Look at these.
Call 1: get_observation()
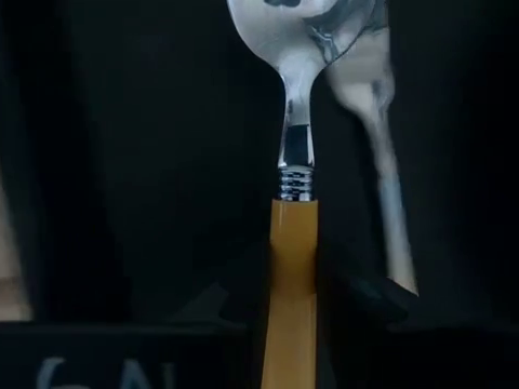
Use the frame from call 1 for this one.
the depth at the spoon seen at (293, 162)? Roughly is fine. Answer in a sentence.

Relative to the camera, the spoon seen at (293, 162) sits at a depth of 101mm.

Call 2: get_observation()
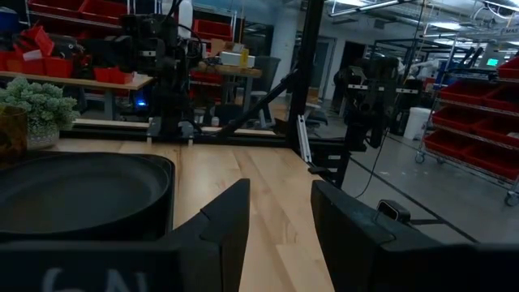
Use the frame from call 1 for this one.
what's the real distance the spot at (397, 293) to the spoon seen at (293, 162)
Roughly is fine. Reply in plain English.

Straight-line distance, the spot at (397, 293) to the spoon seen at (293, 162): 47mm.

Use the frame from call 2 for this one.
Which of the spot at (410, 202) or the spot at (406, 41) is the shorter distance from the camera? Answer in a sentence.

Between the spot at (410, 202) and the spot at (406, 41), the one more in the foreground is the spot at (410, 202).

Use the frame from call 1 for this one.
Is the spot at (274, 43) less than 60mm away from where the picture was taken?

Nope.

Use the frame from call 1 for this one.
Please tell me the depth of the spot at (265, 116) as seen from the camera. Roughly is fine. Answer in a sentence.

The range from the camera to the spot at (265, 116) is 123mm.

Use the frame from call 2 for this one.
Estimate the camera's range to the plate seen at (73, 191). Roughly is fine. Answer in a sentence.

The depth of the plate seen at (73, 191) is 414mm.

